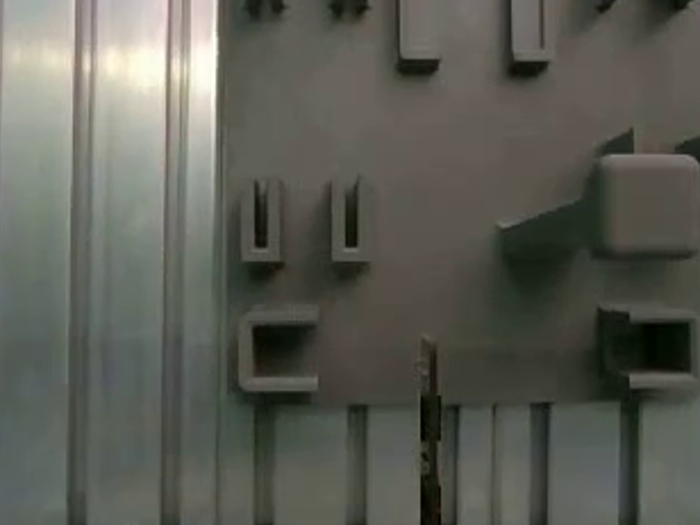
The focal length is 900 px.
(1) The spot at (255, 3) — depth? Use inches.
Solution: ~15.0 in
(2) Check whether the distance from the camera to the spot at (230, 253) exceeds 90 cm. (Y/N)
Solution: N
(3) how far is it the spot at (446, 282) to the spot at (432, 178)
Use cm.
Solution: ~4.5 cm
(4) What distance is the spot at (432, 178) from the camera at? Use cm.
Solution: ~38.4 cm
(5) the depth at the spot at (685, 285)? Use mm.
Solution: ~384 mm
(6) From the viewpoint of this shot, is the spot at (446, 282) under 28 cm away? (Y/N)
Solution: N
